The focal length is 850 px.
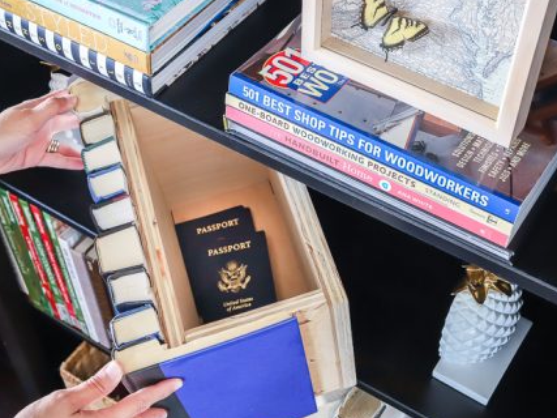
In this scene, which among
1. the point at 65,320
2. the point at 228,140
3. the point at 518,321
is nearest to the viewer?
the point at 228,140

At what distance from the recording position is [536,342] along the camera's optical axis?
1.19 m

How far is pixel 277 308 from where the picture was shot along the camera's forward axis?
3.26 feet

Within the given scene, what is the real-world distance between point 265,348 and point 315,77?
324 millimetres

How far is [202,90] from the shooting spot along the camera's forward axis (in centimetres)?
103

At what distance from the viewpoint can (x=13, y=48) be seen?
4.59 feet

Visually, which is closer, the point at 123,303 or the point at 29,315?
the point at 123,303

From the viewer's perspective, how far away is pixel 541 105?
90 centimetres

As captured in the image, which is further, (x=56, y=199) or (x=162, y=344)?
(x=56, y=199)

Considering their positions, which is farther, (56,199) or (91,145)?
(56,199)

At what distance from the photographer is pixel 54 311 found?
63.4 inches

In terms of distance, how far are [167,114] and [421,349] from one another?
1.59 feet

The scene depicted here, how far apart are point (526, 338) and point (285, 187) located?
0.41m

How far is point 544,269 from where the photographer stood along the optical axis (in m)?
0.86

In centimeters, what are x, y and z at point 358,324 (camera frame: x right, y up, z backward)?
(11, -16, -120)

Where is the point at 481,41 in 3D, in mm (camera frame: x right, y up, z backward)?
(186, 153, -779)

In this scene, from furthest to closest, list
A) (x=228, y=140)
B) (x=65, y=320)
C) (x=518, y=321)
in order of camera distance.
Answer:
(x=65, y=320), (x=518, y=321), (x=228, y=140)

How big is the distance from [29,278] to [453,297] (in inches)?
31.6

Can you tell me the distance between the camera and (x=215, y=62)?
106cm

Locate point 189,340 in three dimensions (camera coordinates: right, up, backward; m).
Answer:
(-0.10, -0.16, -1.01)

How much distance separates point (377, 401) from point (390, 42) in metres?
0.62

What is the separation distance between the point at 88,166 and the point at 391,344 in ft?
1.58

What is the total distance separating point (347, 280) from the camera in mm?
1241
